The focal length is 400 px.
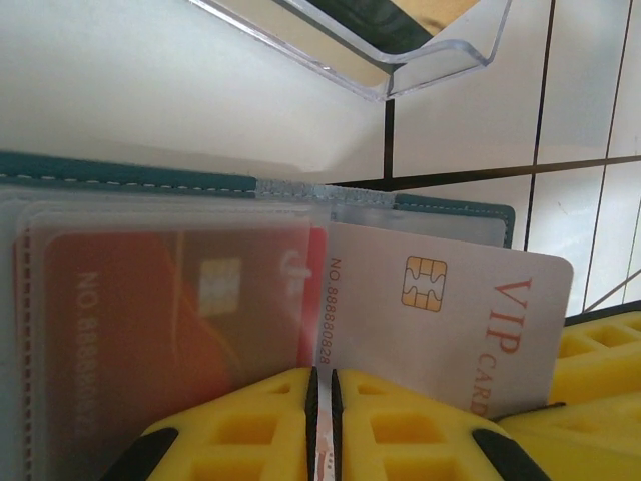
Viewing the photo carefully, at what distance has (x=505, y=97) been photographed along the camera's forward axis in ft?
0.497

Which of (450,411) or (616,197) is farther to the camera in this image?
(616,197)

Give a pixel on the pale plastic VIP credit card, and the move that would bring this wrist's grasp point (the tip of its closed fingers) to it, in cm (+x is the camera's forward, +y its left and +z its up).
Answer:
(440, 320), offset (-1.2, -2.4, 1.8)

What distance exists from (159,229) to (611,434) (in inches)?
3.24

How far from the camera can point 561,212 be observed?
207 millimetres

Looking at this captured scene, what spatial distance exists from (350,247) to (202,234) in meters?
0.035

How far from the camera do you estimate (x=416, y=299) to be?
8.3cm

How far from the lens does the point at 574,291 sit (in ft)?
0.794

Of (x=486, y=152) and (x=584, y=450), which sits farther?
(x=486, y=152)

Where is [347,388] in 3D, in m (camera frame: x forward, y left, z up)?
(0.078, -0.006, -0.029)

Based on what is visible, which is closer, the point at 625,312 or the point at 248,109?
the point at 248,109

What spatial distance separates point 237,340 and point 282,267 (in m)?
0.017

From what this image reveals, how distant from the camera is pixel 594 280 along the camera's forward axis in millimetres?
264

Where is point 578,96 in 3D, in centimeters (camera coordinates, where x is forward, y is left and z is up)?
(19.5, -12.9, 7.3)

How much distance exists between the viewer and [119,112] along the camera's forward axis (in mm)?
71

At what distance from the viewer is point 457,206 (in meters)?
0.141

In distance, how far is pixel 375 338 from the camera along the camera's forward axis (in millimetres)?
88

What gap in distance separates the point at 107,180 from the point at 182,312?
1.05 inches

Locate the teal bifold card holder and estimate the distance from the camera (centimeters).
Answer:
(120, 167), 7.1 centimeters
